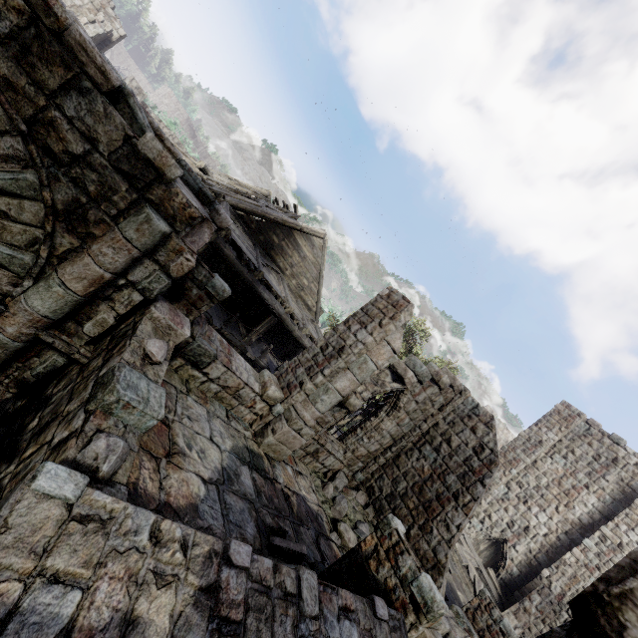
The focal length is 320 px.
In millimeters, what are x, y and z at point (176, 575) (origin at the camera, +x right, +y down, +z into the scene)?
(-1124, 2031, 2523)

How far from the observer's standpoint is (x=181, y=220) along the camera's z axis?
4.61 meters

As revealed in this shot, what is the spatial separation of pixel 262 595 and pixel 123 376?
2.86 m

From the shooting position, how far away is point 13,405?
4.88 metres

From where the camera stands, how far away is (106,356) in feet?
15.1

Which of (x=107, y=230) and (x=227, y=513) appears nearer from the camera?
(x=107, y=230)

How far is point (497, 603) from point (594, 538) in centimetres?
532

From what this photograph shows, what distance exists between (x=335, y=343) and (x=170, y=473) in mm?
5201

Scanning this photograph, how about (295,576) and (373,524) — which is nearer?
(295,576)

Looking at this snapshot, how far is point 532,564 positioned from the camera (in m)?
15.3

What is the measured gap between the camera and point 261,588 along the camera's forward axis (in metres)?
3.00

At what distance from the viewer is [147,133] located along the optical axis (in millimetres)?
4023

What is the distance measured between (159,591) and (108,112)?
191 inches

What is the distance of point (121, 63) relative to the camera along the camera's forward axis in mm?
56656

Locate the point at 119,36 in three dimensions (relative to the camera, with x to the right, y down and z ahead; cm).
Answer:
(-1267, -1791, 2022)

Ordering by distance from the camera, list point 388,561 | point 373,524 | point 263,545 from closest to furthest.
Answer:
1. point 388,561
2. point 263,545
3. point 373,524

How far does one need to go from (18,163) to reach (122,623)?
15.2 ft

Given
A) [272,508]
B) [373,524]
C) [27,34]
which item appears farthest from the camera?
[373,524]

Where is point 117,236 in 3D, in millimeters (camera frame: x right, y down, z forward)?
(-2689, -1096, 4250)

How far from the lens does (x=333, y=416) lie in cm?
971

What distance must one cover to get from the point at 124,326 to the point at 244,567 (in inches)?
155

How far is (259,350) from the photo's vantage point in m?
15.5

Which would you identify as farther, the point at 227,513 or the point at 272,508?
the point at 272,508
